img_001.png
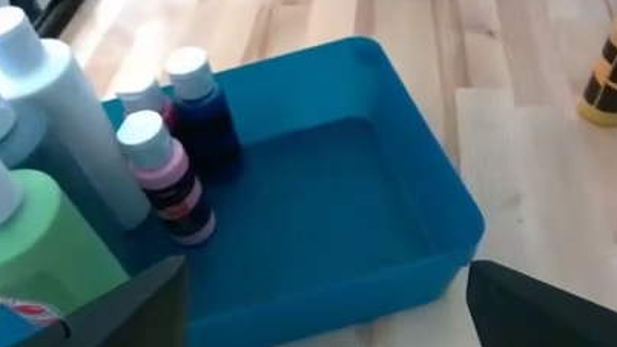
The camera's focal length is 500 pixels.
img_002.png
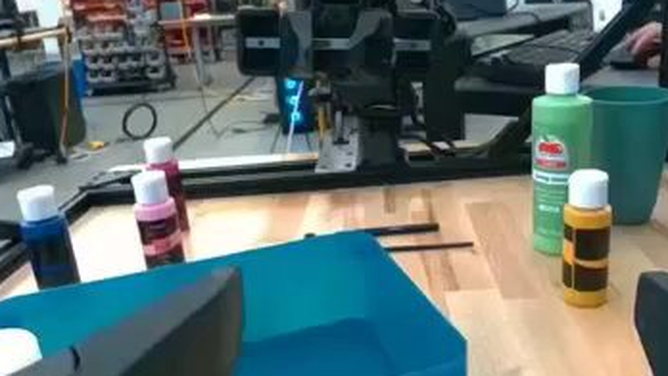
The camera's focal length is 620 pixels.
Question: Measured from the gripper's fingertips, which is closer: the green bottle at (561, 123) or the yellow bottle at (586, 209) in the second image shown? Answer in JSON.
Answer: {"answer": "yellow bottle"}

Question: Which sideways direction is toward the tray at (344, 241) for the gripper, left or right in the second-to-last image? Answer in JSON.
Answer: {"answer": "right"}

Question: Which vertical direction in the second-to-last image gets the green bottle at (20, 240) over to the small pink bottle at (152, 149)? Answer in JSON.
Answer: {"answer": "up"}

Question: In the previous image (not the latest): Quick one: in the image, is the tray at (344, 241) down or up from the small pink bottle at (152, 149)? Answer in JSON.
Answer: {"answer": "down"}

